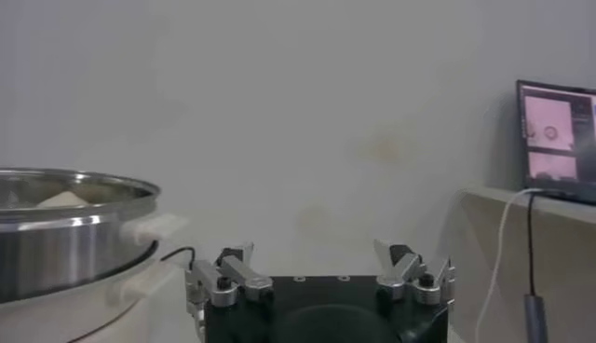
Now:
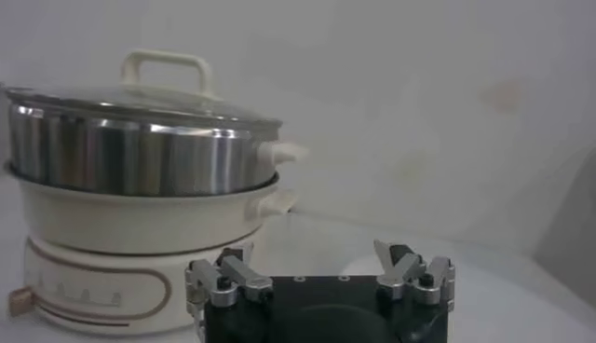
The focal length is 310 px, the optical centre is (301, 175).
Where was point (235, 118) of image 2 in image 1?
[98, 205]
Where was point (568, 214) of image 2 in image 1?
[450, 251]
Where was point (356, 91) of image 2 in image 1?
[261, 145]
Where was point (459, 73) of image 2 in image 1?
[352, 129]
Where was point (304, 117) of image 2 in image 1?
[211, 170]
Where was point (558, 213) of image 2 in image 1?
[442, 250]
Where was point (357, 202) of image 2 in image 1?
[268, 252]
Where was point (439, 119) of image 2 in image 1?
[338, 171]
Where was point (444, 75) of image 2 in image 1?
[339, 131]
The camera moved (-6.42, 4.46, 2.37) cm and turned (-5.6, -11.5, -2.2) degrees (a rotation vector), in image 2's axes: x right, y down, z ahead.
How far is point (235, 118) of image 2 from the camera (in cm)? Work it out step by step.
In image 1: (98, 205)
Lens distortion: small
With the camera's turn undone = (98, 205) rotated by (5.6, 11.5, 2.2) degrees = (178, 167)
Disparity in x = 178 − 235 = -57 px
Pixels from centre = 178 − 301 = -123 px
Depth = (focal length × move right − pixels from centre × move ahead) ÷ disparity = (310 × (-6.42) − (-123) × 2.37) ÷ (-57) = (-1990.2 − (-291.51)) ÷ (-57) = -1698.69 ÷ (-57) = 29.8 cm
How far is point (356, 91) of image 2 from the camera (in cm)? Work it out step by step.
In image 1: (261, 145)
Lens distortion: small
With the camera's turn undone = (261, 145) rotated by (5.6, 11.5, 2.2) degrees = (325, 114)
Disparity in x = 325 − 356 = -31 px
Pixels from centre = 325 − 301 = 24 px
Depth = (focal length × move right − pixels from centre × move ahead) ÷ disparity = (310 × (-6.42) − 24 × 2.37) ÷ (-31) = (-1990.2 − 56.88) ÷ (-31) = -2047.08 ÷ (-31) = 66.0 cm
